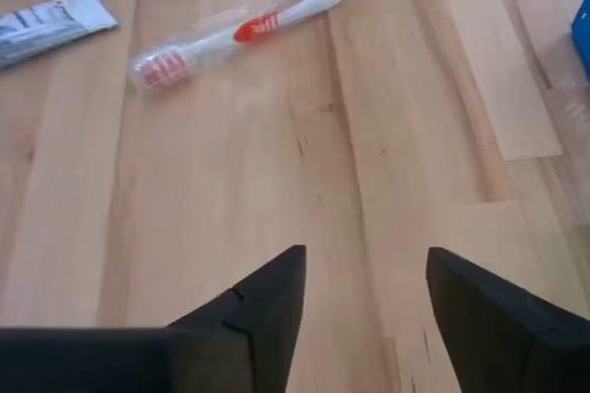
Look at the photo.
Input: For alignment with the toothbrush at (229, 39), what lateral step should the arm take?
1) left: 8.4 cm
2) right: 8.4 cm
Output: 1) left: 8.4 cm
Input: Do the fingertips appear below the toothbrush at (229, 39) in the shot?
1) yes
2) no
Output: 1) yes
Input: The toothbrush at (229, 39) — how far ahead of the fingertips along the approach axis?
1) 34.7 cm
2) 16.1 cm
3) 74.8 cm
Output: 2) 16.1 cm
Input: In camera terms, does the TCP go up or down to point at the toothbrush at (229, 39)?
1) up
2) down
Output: 1) up
